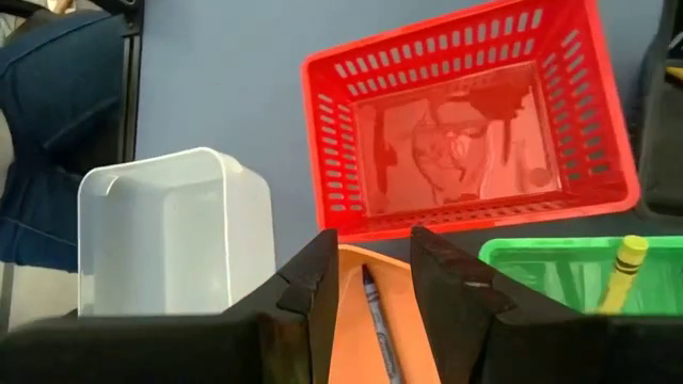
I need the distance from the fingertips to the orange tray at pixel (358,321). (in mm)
146mm
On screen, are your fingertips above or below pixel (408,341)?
Above
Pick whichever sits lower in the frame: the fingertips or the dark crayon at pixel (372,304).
The dark crayon at pixel (372,304)
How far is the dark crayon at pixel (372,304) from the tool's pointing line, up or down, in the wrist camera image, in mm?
96mm down
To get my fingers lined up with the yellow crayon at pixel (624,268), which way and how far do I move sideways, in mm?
111mm right
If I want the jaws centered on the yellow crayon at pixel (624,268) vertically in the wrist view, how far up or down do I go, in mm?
27mm down
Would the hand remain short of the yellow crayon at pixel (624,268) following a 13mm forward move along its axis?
Yes
